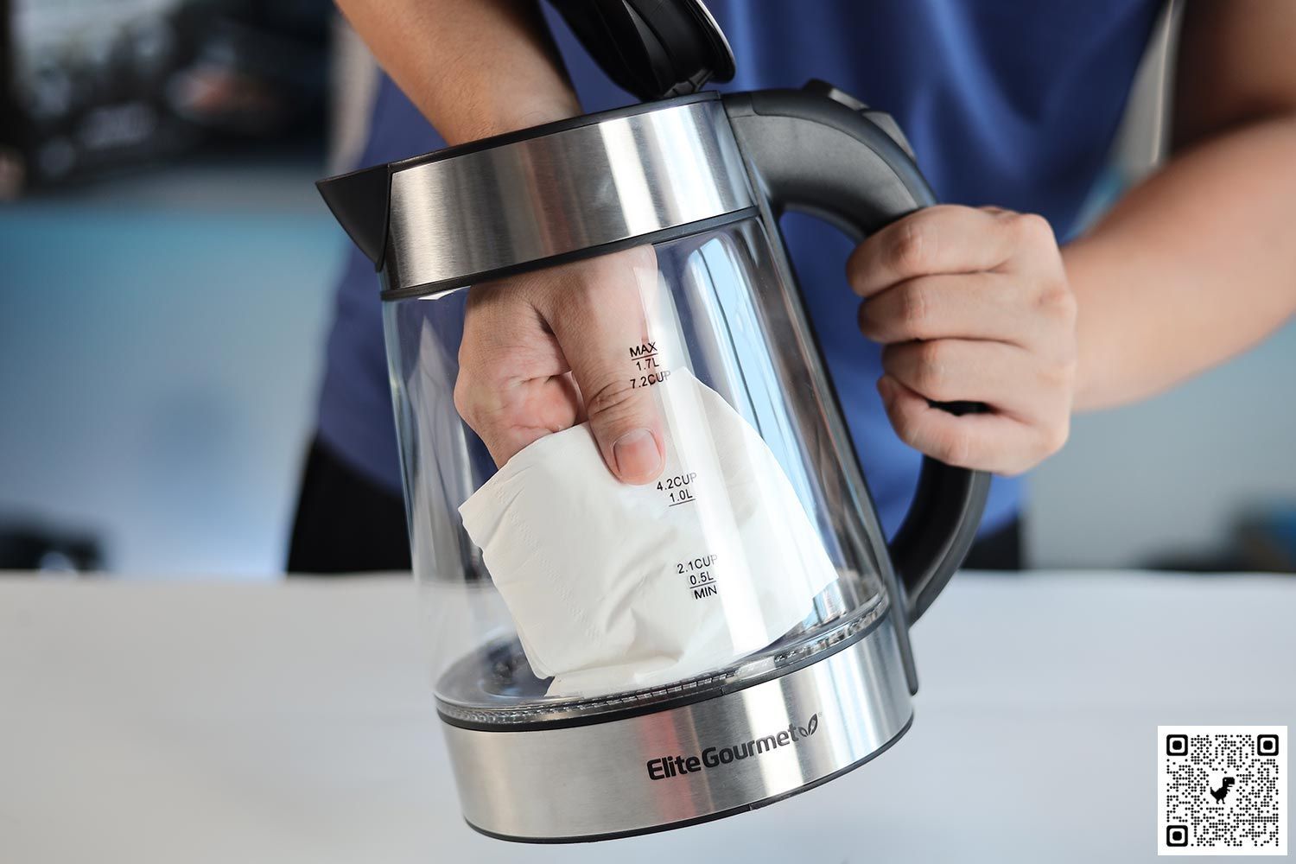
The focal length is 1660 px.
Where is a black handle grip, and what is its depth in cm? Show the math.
Pixel: (860, 202)
Edges: (806, 90), (950, 575)
Apparent size = sqrt((950 - 806)**2 + (575 - 90)**2) = 506 px
Actual size ~ 18.4 cm
Depth = focal length * actual size / apparent size = 1660 * 18.4 / 506 = 60.4 cm
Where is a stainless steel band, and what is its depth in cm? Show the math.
Pixel: (687, 752)
Edges: (461, 803), (909, 698)
Apparent size = sqrt((909 - 461)**2 + (803 - 698)**2) = 460 px
Actual size ~ 15.4 cm
Depth = focal length * actual size / apparent size = 1660 * 15.4 / 460 = 55.6 cm
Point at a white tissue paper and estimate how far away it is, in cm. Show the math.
Pixel: (648, 552)
Edges: (492, 573), (814, 529)
Apparent size = sqrt((814 - 492)**2 + (573 - 529)**2) = 325 px
Actual size ~ 10.5 cm
Depth = focal length * actual size / apparent size = 1660 * 10.5 / 325 = 53.6 cm
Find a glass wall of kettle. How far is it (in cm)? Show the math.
Pixel: (657, 542)
Edges: (424, 607), (829, 394)
Apparent size = sqrt((829 - 424)**2 + (607 - 394)**2) = 458 px
Actual size ~ 15.3 cm
Depth = focal length * actual size / apparent size = 1660 * 15.3 / 458 = 55.5 cm
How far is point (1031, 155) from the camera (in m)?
0.841
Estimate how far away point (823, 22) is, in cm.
80.5
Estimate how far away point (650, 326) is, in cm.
54.8
